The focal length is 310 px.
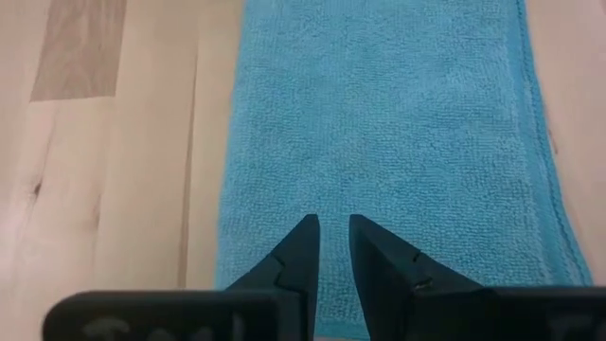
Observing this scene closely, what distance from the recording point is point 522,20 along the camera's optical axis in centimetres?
16.3

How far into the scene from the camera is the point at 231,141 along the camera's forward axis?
15.2cm

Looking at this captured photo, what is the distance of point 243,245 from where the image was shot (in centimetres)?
13.8

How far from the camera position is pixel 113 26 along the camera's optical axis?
0.174m

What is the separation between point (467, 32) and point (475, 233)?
105 mm

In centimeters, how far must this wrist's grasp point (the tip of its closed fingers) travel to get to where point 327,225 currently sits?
3.0

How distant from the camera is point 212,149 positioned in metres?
0.151

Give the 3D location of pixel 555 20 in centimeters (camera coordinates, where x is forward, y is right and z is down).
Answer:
(16.2, 13.3, -8.0)

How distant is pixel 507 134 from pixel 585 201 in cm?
4.3

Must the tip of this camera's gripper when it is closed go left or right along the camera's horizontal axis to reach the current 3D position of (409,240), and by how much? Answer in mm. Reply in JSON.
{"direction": "right", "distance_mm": 36}

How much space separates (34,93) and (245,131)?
120 mm

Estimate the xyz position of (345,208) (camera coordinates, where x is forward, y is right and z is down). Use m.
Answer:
(0.140, 0.018, 0.017)

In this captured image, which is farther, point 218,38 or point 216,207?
point 218,38

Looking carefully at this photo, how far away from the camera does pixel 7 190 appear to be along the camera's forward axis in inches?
5.93

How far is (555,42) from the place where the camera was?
0.519 feet

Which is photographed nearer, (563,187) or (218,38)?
(563,187)

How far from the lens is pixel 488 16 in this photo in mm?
164

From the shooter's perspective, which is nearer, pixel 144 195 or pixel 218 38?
pixel 144 195

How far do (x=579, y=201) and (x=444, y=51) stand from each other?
94 millimetres

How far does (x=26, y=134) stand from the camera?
0.158m

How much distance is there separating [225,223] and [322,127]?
0.212 feet

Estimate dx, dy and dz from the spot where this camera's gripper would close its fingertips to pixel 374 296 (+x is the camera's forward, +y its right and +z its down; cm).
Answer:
(-3.0, 0.8, 1.4)

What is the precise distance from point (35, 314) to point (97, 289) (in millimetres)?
25

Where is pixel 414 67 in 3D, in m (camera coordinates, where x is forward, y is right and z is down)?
(0.158, 0.057, -0.054)

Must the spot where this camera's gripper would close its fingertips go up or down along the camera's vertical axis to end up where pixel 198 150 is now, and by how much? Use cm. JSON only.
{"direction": "up", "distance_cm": 2.9}
